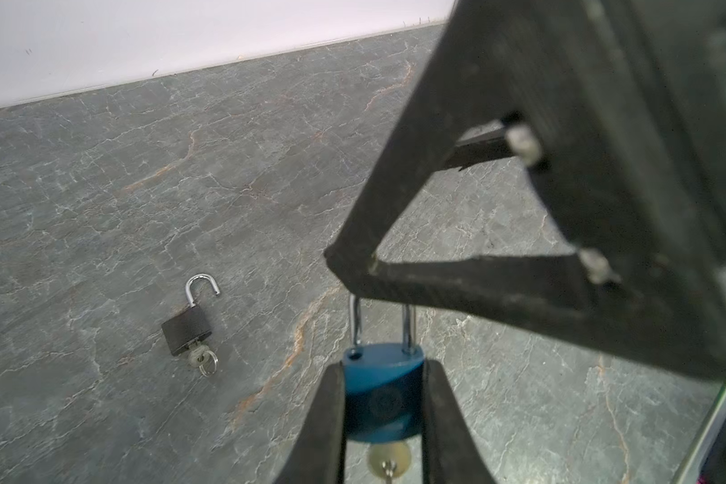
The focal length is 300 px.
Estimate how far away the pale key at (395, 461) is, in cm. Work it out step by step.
True span: about 1.4 cm
Opposite edges: (368, 465), (411, 460)
Span in pixels = sqrt((411 - 368)^2 + (465 - 460)^2) = 43 px
Distance from the camera = focal length * true span / span in pixels = 300 * 1.4 / 43 = 9.8 cm
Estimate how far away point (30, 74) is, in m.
0.41
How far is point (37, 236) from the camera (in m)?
0.30
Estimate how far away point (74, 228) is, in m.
0.31
